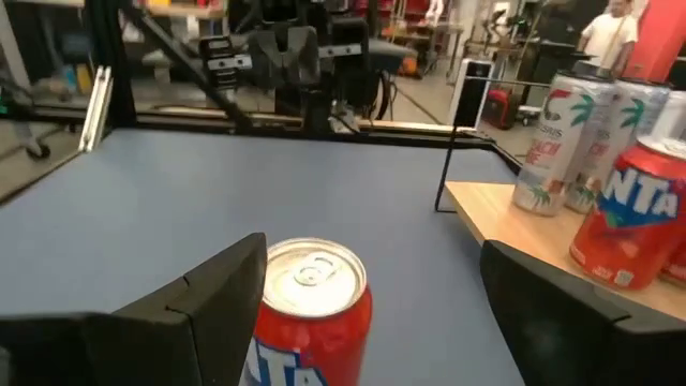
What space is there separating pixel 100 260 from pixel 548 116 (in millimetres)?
479

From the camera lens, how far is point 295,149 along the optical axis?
0.64 m

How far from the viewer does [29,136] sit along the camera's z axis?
565mm

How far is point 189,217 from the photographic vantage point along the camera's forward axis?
1.353ft

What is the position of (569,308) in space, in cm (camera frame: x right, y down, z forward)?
(4.5, 2.3, 7.0)

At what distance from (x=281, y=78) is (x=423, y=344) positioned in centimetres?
28.8

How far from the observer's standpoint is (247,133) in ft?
2.20

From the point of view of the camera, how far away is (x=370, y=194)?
518mm

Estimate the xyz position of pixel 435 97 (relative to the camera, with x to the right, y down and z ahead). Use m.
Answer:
(1.127, -1.243, 4.402)

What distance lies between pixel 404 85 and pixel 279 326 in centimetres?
496.7

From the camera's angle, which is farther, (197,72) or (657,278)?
(197,72)

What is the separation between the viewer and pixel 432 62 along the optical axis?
16.218 ft

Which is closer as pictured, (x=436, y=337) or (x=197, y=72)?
(x=436, y=337)

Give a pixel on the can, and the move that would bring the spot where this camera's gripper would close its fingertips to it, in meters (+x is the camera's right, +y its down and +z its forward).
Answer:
[311, 311], offset (-0.026, 0.031, 0.037)

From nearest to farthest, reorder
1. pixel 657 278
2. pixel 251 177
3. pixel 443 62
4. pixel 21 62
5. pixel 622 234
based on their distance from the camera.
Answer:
pixel 622 234 → pixel 657 278 → pixel 251 177 → pixel 21 62 → pixel 443 62

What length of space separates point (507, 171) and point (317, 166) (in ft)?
1.17

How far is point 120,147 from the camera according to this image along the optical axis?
56.7cm

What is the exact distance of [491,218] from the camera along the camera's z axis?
1.306 ft
